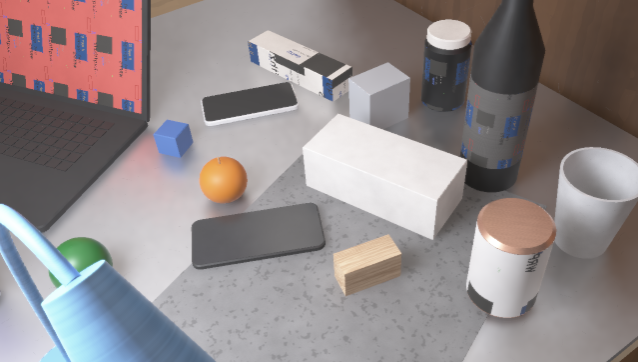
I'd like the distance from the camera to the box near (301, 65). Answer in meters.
Approximately 0.942 meters
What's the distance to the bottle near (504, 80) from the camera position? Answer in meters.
Approximately 0.655 meters
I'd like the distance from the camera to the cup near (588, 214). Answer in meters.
Approximately 0.629 meters
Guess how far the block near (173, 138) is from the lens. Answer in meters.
Approximately 0.835 meters
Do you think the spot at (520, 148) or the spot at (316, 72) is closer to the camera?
The spot at (520, 148)
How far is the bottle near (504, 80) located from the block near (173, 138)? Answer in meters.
Approximately 0.442 meters
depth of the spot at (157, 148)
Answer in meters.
Approximately 0.877 meters
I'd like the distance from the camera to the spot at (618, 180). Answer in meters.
Approximately 0.669 meters
